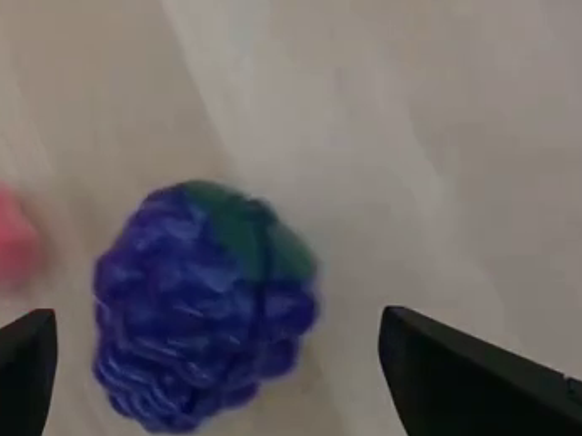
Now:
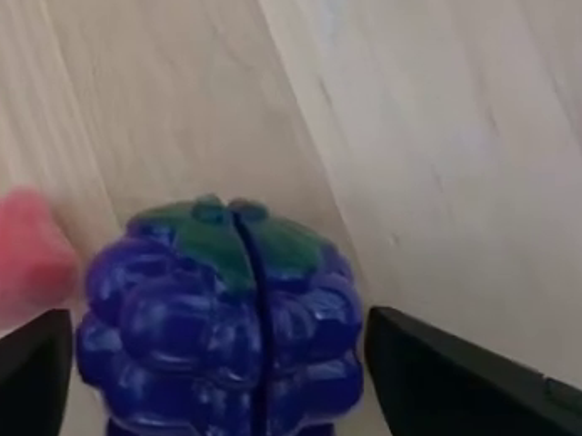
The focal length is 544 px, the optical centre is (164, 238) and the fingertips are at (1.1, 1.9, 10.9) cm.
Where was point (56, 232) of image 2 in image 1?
[19, 214]
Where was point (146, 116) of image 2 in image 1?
[87, 118]
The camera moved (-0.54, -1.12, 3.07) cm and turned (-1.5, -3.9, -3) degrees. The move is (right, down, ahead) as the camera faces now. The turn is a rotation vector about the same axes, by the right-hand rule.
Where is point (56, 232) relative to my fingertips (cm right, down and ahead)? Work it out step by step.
Match in image 1: (19, 214)
Lens distortion: small
With the camera's turn undone = (19, 214) rotated by (1.5, 3.9, 3) degrees = (60, 194)
Shift in y = 194 - 232 = -38 px
Pixels from centre = 194 - 238 = -44 px
Depth = (focal length * move down - pixels from centre * move ahead) / shift = (544 * (-1.12) - (-44) * 3.07) / (-38) = (-609.28 - (-135.08)) / (-38) = -474.2 / (-38) = 12.5 cm
Right of the camera = (x - centre x) * depth / focal length = (56 - 164) * 12.5 / 544 = -2.5 cm
Down from the camera = (y - centre y) * depth / focal length = (232 - 238) * 12.5 / 544 = -0.1 cm
From the fingertips = (right, down, depth) - fingertips = (-2.5, -0.1, 12.5) - (1.1, 1.9, 10.9) = (-3.6, -2.0, 1.6) cm
Between the fingers? no
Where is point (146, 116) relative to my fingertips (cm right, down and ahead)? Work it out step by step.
Match in image 1: (87, 118)
Lens distortion: small
With the camera's turn undone = (87, 118) rotated by (1.5, 3.9, 3) degrees = (131, 101)
Shift in x = 131 - 146 = -15 px
Pixels from centre = 131 - 164 = -33 px
Depth = (focal length * move right - pixels from centre * move ahead) / shift = (544 * (-0.54) - (-33) * 3.07) / (-15) = (-293.76 - (-101.31)) / (-15) = -192.45 / (-15) = 12.8 cm
Right of the camera = (x - centre x) * depth / focal length = (146 - 164) * 12.8 / 544 = -0.4 cm
Down from the camera = (y - centre y) * depth / focal length = (116 - 238) * 12.8 / 544 = -2.9 cm
From the fingertips = (right, down, depth) - fingertips = (-0.4, -2.9, 12.8) - (1.1, 1.9, 10.9) = (-1.5, -4.8, 1.9) cm
Between the fingers? no
